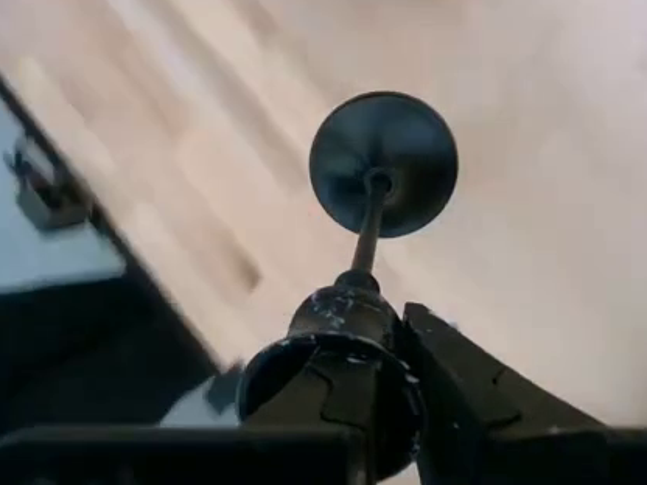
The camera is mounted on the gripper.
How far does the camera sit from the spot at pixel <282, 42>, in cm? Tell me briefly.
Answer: I'd say 36.3 centimetres.
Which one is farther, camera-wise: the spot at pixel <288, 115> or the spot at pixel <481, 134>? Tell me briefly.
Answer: the spot at pixel <288, 115>
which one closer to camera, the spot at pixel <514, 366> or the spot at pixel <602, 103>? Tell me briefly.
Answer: The spot at pixel <602, 103> is nearer the lens.
